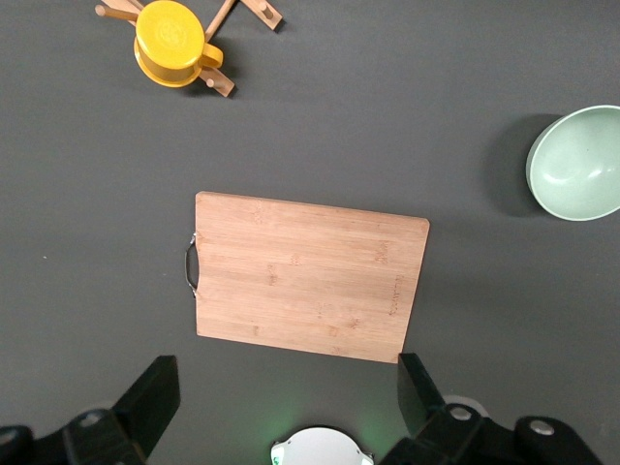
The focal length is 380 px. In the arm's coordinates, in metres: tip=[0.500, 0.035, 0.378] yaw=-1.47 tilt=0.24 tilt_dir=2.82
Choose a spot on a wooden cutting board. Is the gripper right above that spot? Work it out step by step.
Wooden cutting board: pixel (300, 276)
Where the gripper would land: (332, 198)
Gap right in the picture ≈ -0.047 m
Gap up in the picture ≈ -0.115 m
Picture right, in the arm's axes = (cos(yaw), sin(yaw)) = (cos(-1.47), sin(-1.47)) = (0.101, -0.995)
Picture up, in the arm's axes = (-sin(yaw), cos(yaw)) = (0.995, 0.101)
Move = gap right · picture right + gap up · picture up = -0.047 · (0.101, -0.995) + (-0.115) · (0.995, 0.101) = (-0.119, 0.035) m
Goal = tip + move = (0.500, 0.035) + (-0.119, 0.035) = (0.381, 0.070) m
Distance to move = √((-0.119)² + 0.035²) = 0.124 m
Lined up (within 0.02 m)? 0.124 ≥ 0.02, so no
